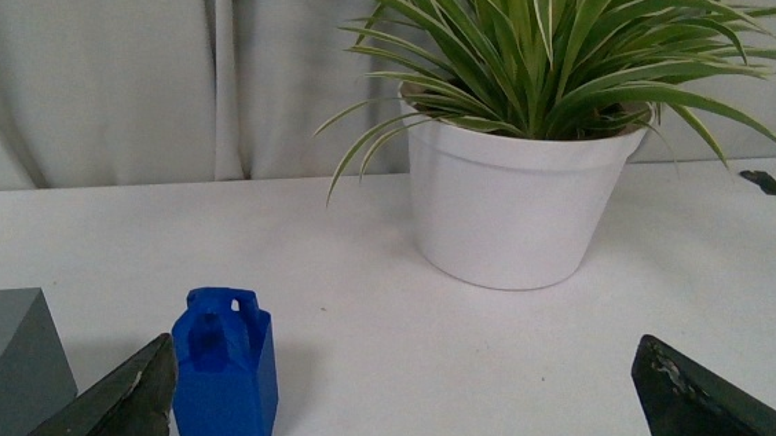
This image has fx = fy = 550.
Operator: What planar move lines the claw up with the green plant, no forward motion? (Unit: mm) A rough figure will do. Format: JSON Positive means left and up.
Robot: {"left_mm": -152, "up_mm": 26}
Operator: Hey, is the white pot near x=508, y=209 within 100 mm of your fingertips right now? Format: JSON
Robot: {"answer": false}
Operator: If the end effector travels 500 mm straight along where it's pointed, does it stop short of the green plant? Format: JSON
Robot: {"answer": false}
